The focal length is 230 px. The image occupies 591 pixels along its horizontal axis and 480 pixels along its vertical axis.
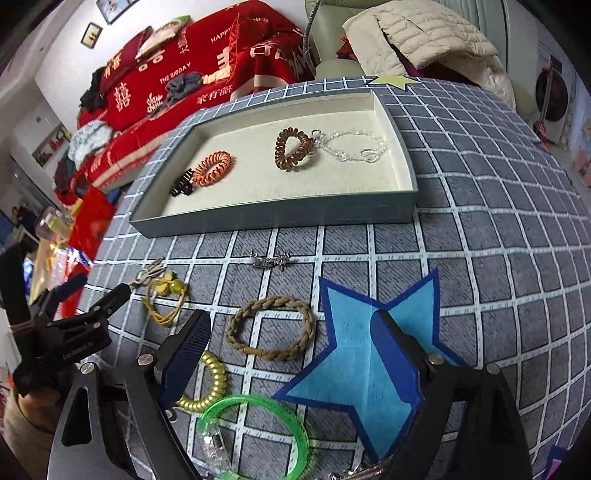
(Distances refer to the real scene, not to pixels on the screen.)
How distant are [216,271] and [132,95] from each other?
2115mm

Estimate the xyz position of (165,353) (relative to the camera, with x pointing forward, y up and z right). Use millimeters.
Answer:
(74, -40, -49)

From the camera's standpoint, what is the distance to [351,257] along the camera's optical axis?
0.161 metres

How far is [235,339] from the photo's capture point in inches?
5.75

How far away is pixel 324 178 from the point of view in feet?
0.678

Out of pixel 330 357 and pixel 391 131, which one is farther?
pixel 391 131

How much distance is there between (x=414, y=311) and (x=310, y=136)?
0.227 meters

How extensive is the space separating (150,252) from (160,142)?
1.186m

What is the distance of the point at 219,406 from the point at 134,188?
38.2cm

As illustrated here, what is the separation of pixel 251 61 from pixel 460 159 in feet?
2.938

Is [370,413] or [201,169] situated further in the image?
[201,169]

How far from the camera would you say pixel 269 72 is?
2.299 ft

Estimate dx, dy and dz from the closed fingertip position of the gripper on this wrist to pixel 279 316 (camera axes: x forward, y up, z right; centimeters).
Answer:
(2.4, -0.8, -0.8)

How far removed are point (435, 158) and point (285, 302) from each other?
0.684 ft

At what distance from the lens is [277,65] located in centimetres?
67.5

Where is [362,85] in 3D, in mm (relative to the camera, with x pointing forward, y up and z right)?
(320, 309, 136)

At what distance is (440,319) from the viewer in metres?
0.120

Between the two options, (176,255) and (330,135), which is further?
(330,135)

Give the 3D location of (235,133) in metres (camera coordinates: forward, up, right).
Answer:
(0.313, 0.185, -0.084)

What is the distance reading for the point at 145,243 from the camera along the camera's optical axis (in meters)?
0.240

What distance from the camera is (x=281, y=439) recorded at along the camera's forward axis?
10.8 centimetres

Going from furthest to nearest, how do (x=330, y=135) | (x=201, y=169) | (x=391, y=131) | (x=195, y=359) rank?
(x=201, y=169) > (x=330, y=135) > (x=391, y=131) > (x=195, y=359)

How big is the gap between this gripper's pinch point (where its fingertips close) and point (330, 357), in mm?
38

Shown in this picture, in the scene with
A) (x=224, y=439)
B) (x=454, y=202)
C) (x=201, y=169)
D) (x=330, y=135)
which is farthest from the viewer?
(x=201, y=169)

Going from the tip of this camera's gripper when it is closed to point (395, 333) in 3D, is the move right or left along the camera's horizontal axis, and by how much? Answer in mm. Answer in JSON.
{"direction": "right", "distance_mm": 46}

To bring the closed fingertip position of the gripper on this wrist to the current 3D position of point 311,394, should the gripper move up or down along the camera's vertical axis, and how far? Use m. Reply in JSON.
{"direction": "down", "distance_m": 0.051}

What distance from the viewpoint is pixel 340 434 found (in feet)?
0.334
